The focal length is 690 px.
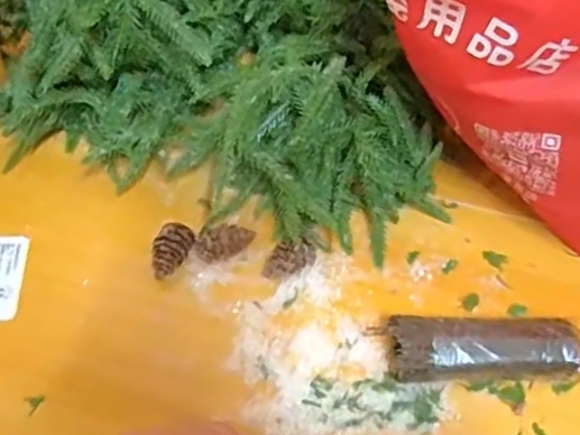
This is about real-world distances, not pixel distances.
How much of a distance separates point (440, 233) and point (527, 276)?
0.206 ft

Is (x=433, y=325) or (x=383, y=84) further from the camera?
(x=383, y=84)

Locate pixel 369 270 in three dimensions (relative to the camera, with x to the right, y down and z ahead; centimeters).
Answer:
(5.2, 3.5, 44.6)

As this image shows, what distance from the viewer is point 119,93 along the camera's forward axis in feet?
1.585

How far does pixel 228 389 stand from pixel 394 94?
21.4cm

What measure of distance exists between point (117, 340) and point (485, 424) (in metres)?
0.220

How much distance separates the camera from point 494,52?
1.134 ft

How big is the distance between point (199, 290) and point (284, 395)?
0.285 feet

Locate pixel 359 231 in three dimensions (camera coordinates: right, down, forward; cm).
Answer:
(4.7, 0.9, 46.1)

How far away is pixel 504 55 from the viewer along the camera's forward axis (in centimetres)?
34.5

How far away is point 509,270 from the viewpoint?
448 millimetres

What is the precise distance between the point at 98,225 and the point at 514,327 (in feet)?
0.902

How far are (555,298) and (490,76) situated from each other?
0.530 feet

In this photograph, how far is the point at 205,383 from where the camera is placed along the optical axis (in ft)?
1.313

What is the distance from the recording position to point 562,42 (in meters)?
0.340

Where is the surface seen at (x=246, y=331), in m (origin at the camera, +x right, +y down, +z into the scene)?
(-0.026, 0.069, 0.417)

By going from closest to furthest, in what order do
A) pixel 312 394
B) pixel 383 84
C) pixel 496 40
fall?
pixel 496 40 → pixel 312 394 → pixel 383 84

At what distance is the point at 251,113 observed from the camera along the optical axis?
42.3cm

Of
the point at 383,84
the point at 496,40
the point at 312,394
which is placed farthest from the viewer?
the point at 383,84

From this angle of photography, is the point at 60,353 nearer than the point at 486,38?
No

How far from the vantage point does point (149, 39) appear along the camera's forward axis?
454mm

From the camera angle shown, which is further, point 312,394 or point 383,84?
point 383,84

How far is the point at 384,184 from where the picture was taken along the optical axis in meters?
0.436
